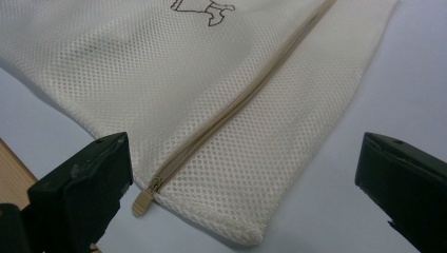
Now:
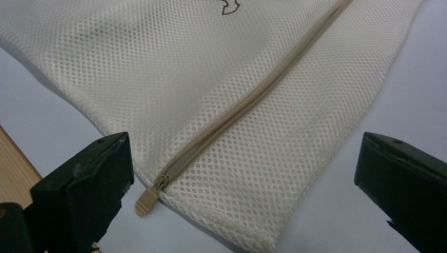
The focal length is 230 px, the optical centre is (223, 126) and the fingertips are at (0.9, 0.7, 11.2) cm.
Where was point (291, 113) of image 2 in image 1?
[275, 114]
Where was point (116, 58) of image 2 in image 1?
[110, 72]
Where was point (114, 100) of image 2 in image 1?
[109, 111]
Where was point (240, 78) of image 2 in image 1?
[226, 84]
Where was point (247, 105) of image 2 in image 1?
[233, 109]
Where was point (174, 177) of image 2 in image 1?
[167, 179]
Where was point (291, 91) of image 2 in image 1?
[275, 94]
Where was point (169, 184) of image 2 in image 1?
[163, 186]
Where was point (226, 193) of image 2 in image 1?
[215, 191]
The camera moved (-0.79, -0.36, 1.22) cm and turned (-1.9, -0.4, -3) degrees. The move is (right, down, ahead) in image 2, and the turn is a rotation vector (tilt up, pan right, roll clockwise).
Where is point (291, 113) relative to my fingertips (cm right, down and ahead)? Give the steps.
Same point in image 1: (275, 114)
Lens distortion: small, but the shift is too small to rely on once the turn is undone
Depth by eye ≈ 17.7 cm
Right of the camera = (x − centre x) × depth / focal length = (291 − 223) × 17.7 / 230 = 5.2 cm
Down from the camera = (y − centre y) × depth / focal length = (113 − 126) × 17.7 / 230 = -1.0 cm
Offset = (right, down, depth) − fingertips = (5.2, -1.0, 17.7) − (0.9, 0.7, 11.2) = (4.3, -1.7, 6.5) cm
Is that point where the fingertips would close? no
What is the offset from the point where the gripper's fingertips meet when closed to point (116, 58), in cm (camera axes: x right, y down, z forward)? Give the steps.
Same point in image 1: (110, 72)
Lens distortion: small
Without the rotation = (110, 72) rotated by (1.9, 0.4, 3) degrees = (114, 58)
Shift in x = 114 − 116 = -2 px, too small to triangulate
Depth by eye ≈ 20.6 cm
Right of the camera = (x − centre x) × depth / focal length = (116 − 223) × 20.6 / 230 = -9.6 cm
Down from the camera = (y − centre y) × depth / focal length = (58 − 126) × 20.6 / 230 = -6.1 cm
Offset = (right, down, depth) − fingertips = (-9.6, -6.1, 20.6) − (0.9, 0.7, 11.2) = (-10.5, -6.8, 9.4) cm
Is that point where the fingertips would close? no
